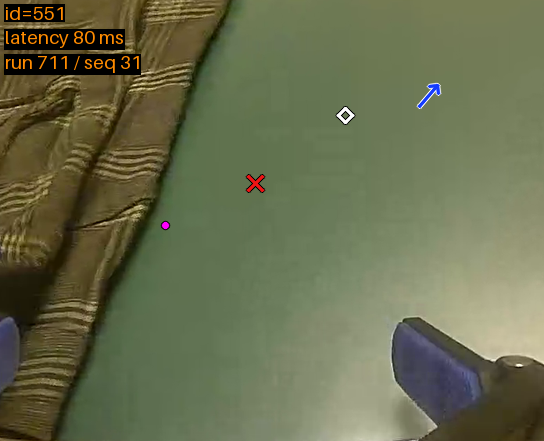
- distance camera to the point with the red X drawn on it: 25.2 cm
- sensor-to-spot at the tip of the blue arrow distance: 25.7 cm
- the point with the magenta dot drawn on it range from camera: 25.2 cm
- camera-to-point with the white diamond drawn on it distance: 26.1 cm
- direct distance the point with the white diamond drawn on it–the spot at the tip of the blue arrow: 4.5 cm
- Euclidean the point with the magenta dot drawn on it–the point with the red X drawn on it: 4.3 cm
